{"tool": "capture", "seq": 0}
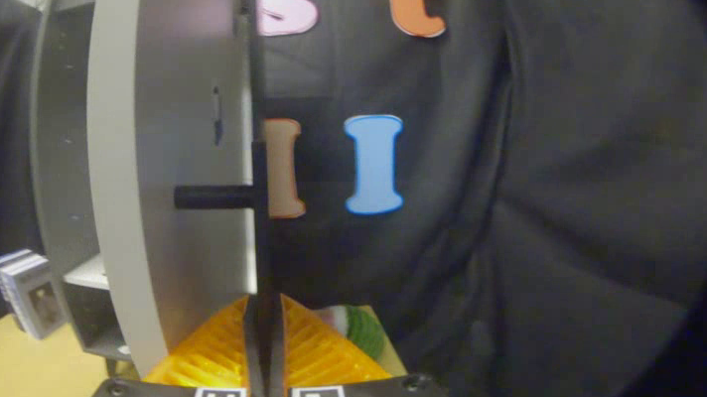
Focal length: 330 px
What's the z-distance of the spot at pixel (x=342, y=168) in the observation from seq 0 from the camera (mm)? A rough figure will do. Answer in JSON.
{"value_mm": 889}
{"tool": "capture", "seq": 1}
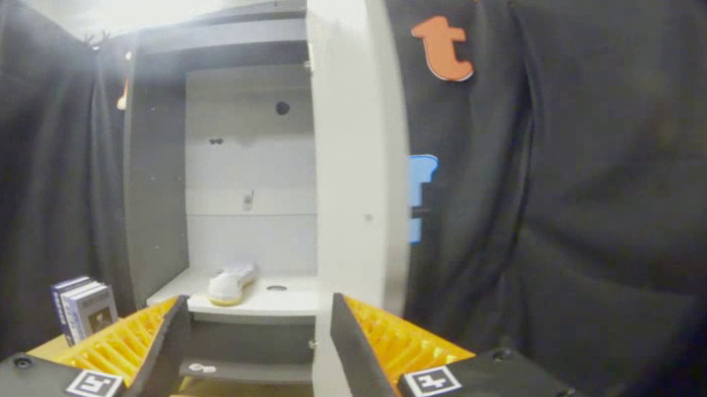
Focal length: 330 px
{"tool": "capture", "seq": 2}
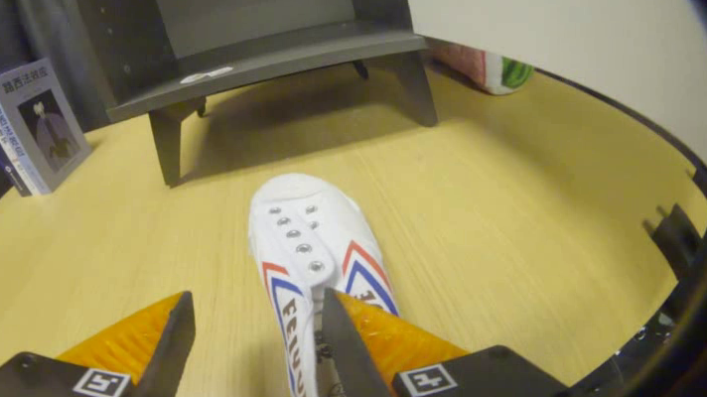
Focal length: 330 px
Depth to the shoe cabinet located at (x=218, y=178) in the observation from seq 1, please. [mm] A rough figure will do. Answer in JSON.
{"value_mm": 774}
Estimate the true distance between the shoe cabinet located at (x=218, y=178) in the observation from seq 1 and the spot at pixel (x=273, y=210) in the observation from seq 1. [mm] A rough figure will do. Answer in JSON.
{"value_mm": 169}
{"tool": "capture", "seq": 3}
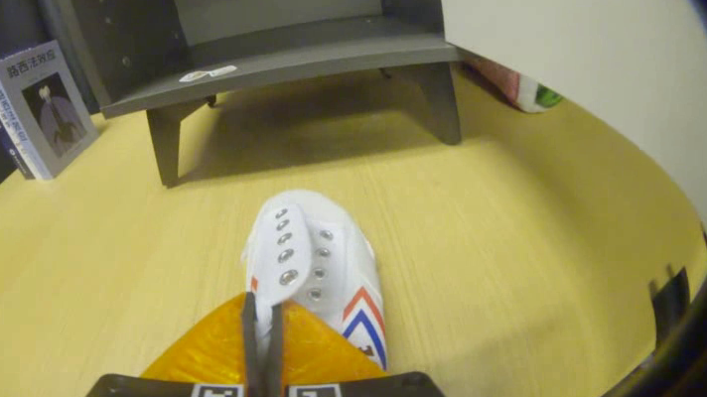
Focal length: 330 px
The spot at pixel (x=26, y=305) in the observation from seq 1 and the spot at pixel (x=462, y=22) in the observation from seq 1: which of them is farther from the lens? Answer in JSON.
{"value": "spot at pixel (x=462, y=22) in the observation from seq 1"}
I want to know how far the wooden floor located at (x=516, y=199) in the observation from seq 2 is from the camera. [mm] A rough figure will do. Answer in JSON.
{"value_mm": 276}
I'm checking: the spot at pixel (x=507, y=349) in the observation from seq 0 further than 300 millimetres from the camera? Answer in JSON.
{"value": true}
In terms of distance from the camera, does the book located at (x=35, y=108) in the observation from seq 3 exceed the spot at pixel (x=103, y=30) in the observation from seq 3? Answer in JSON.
{"value": true}
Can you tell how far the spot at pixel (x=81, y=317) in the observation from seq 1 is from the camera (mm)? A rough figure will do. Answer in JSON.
{"value_mm": 551}
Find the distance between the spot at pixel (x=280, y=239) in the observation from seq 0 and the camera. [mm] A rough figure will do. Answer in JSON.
{"value_mm": 921}
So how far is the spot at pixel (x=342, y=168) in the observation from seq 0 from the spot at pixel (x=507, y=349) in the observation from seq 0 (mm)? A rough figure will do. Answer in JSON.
{"value_mm": 868}
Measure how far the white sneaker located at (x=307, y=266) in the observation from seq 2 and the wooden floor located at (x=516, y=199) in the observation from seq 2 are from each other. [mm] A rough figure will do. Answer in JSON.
{"value_mm": 209}
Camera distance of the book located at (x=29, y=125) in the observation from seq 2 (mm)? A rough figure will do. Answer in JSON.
{"value_mm": 311}
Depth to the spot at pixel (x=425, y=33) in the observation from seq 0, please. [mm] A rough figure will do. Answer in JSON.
{"value_mm": 820}
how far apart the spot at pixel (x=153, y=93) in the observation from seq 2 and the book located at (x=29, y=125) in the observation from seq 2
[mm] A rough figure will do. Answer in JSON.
{"value_mm": 316}
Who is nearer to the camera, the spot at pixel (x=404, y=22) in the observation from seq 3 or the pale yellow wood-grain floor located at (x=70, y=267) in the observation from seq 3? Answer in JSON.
{"value": "pale yellow wood-grain floor located at (x=70, y=267) in the observation from seq 3"}
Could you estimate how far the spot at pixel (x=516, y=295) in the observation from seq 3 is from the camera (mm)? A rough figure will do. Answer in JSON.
{"value_mm": 207}
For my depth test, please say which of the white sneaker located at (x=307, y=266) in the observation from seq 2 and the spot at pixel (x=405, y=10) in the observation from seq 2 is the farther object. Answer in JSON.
{"value": "spot at pixel (x=405, y=10) in the observation from seq 2"}
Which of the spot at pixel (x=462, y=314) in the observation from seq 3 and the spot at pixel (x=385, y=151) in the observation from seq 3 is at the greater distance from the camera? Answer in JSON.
{"value": "spot at pixel (x=385, y=151) in the observation from seq 3"}
